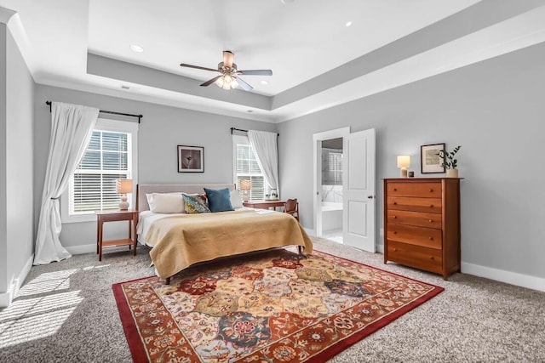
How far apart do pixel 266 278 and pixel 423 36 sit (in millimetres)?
3357

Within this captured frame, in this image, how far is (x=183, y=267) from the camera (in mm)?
2975

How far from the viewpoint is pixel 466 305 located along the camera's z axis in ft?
8.06

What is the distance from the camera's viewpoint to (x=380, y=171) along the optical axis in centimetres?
439

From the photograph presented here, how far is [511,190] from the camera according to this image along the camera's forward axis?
303cm

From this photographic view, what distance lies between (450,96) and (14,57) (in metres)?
5.02

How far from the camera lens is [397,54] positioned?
3.40 m

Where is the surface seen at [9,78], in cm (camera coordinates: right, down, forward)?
(-251, -98, 258)

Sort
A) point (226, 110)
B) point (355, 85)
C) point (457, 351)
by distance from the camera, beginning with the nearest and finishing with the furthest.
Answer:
point (457, 351)
point (355, 85)
point (226, 110)

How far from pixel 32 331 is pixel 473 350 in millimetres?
3162

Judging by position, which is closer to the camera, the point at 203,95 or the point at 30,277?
the point at 30,277

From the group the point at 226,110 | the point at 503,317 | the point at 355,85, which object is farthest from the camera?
the point at 226,110

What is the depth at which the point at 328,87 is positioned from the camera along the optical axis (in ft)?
14.4

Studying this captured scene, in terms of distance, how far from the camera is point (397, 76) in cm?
389

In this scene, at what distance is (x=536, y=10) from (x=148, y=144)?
524 cm

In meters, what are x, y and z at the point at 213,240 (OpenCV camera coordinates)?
(-0.73, 0.73, 3.34)

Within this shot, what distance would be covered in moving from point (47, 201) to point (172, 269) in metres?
2.39

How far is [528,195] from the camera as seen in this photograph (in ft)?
9.55

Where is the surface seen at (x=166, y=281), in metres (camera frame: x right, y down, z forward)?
(-1.18, 1.12, 3.00)

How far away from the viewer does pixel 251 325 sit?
83.7 inches

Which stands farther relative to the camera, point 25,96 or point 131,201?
point 131,201

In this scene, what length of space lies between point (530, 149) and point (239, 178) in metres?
4.71
